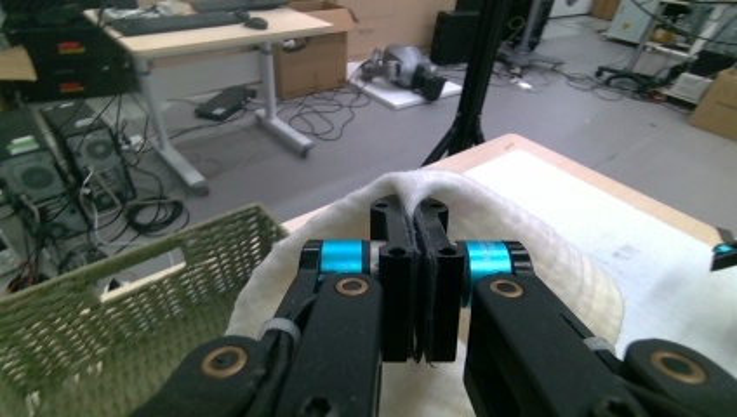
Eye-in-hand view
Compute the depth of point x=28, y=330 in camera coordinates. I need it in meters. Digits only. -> 0.32
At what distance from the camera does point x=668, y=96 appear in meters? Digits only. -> 3.00
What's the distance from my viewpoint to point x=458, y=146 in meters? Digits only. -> 1.69
